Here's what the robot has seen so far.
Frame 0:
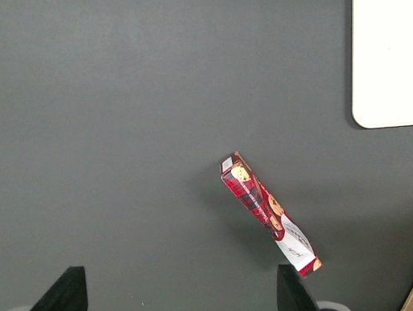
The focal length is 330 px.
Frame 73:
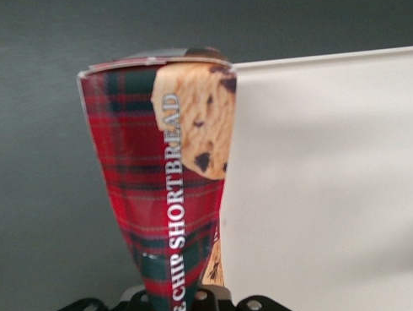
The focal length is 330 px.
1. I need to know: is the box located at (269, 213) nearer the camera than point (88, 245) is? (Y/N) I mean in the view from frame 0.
Y
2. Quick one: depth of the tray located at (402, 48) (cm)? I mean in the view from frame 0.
57.2 centimetres
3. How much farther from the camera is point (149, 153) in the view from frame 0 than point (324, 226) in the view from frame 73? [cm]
30.9 centimetres
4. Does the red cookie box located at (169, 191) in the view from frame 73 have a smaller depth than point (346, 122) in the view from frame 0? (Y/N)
Y
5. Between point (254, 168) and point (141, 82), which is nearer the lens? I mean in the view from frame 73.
point (141, 82)
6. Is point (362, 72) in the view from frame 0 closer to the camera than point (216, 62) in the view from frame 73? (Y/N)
N
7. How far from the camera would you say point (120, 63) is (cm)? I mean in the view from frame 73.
7.8 centimetres
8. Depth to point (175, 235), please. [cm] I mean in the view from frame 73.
9.0 centimetres
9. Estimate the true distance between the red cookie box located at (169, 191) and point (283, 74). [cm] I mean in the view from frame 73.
20.5 centimetres
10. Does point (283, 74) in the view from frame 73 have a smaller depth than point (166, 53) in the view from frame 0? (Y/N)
Y
